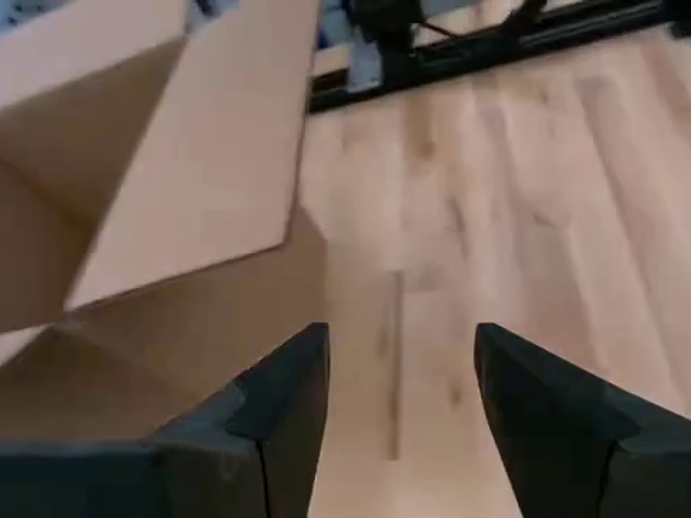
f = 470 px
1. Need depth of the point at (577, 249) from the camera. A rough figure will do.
About 0.45 meters.
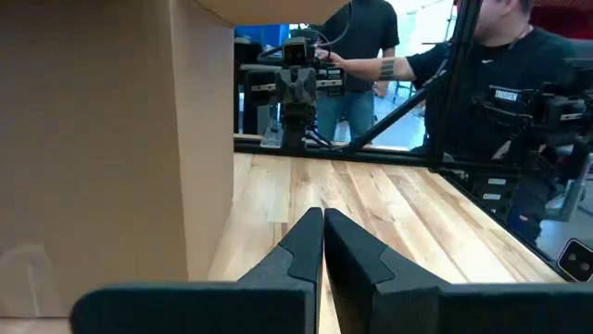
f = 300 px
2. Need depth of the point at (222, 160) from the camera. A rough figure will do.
About 0.38 meters.
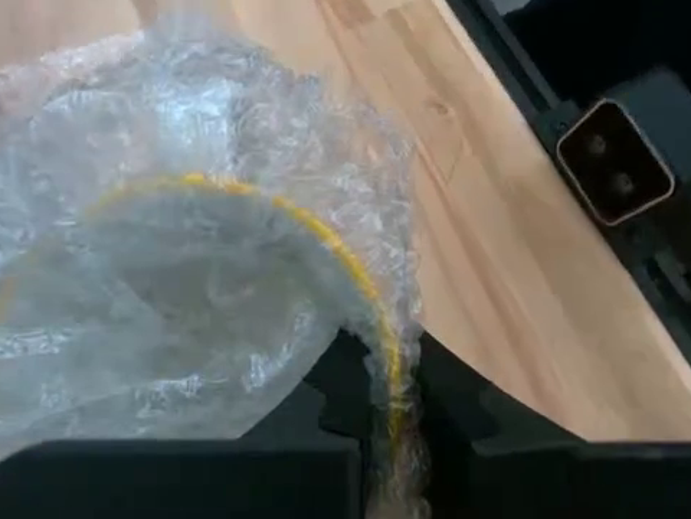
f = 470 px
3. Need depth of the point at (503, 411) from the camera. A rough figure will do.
About 0.06 meters.
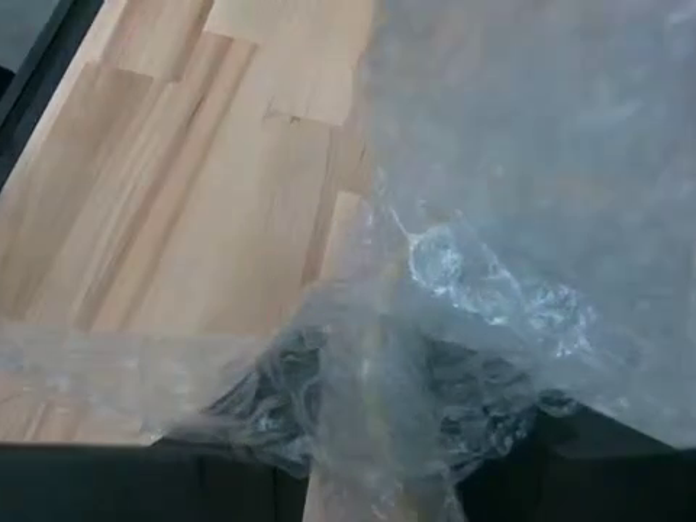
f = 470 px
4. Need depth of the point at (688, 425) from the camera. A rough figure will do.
About 0.20 meters.
